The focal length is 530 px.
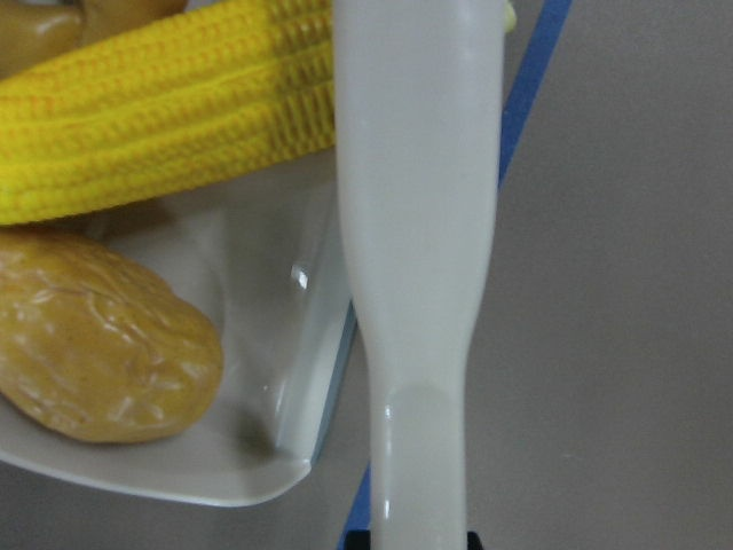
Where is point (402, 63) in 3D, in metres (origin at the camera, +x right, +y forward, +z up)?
(0.007, 0.112, 0.044)

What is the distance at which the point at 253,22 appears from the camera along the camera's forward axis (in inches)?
6.02

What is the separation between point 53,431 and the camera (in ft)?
0.603

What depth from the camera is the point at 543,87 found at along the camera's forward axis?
0.206 m

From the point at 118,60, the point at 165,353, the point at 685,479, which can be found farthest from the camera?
the point at 685,479

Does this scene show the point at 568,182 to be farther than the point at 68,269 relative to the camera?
Yes

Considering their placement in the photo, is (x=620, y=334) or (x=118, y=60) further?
(x=620, y=334)

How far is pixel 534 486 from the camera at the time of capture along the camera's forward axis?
23.5 centimetres

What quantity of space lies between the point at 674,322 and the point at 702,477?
0.073 m

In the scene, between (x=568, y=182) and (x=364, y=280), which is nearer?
(x=364, y=280)

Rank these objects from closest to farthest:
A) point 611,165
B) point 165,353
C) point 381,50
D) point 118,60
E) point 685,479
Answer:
1. point 381,50
2. point 118,60
3. point 165,353
4. point 611,165
5. point 685,479

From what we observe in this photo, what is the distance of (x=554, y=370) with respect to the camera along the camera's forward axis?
227 mm

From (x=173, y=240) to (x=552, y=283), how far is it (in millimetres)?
156

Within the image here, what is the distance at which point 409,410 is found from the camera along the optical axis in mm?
118

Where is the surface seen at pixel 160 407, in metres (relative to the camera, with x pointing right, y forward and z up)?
(-0.070, 0.180, -0.046)

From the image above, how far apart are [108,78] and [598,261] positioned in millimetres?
190

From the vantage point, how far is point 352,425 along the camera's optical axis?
229 mm

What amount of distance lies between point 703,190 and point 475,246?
149mm

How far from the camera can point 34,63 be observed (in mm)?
172

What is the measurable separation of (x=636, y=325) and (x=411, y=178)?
15.7 centimetres

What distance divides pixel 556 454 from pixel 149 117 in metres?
0.208

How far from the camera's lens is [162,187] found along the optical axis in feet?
0.552

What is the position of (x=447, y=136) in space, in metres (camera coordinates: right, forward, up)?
(0.017, 0.114, 0.029)
